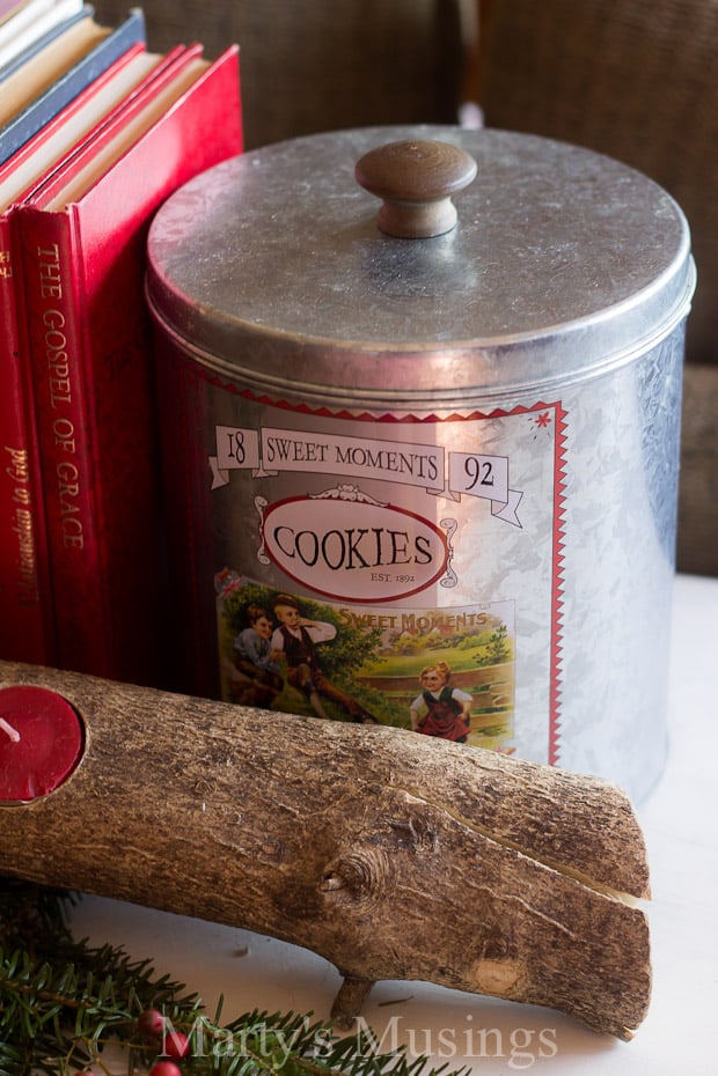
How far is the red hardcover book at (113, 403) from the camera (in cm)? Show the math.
Opposite edges: (173, 51), (81, 672)
True size ≈ 22.6 cm
Size in pixels = √((173 - 81)² + (672 - 51)²) = 628 px
Focal length ≈ 2920 px
Depth = focal length × true size / size in pixels = 2920 × 22.6 / 628 = 105.1 cm
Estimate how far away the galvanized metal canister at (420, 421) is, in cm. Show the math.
Opposite edges: (424, 126), (424, 737)
True size ≈ 21.0 cm
Size in pixels = 737 - 126 = 611 px
Depth = focal length × true size / size in pixels = 2920 × 21.0 / 611 = 100.4 cm
